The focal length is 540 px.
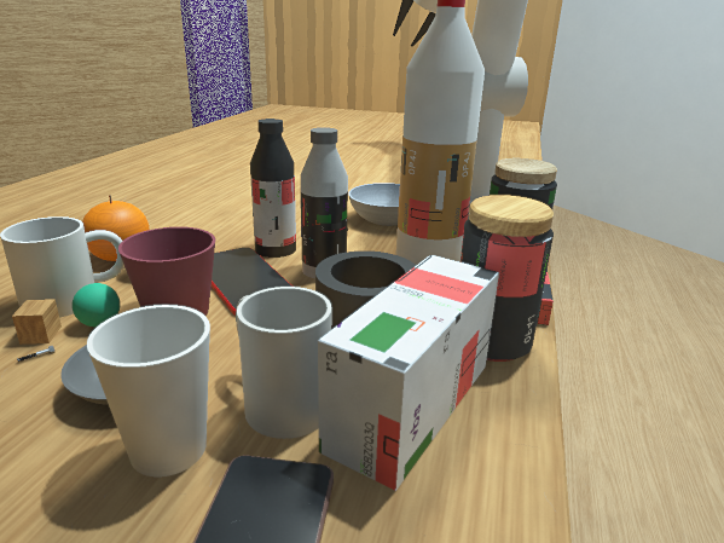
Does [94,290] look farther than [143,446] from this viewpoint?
Yes

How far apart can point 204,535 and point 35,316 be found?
29.3 centimetres

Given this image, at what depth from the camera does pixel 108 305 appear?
0.51 m

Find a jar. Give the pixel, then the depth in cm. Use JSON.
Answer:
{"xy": [519, 264], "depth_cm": 44.7}

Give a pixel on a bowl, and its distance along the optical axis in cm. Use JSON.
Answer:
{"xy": [377, 197], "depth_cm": 86.8}

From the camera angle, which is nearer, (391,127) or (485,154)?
(485,154)

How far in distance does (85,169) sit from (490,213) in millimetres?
901

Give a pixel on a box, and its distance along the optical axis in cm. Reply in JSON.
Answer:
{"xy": [403, 367], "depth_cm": 31.9}

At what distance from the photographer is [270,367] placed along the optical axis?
37.0cm

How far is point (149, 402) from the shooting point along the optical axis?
325 mm

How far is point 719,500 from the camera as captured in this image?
1295mm

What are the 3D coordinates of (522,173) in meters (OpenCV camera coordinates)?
(0.186, -0.113, 0.623)

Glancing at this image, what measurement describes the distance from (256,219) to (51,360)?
288mm

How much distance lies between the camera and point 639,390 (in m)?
1.67

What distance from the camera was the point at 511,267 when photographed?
44.8cm

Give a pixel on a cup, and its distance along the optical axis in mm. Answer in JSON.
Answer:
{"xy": [171, 275], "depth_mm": 495}

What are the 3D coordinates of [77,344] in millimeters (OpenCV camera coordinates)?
(-265, 68, 501)

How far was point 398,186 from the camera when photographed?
34.15 inches

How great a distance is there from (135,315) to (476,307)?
0.810ft

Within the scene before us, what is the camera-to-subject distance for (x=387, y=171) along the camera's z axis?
43.42 inches

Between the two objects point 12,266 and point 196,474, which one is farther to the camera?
point 12,266
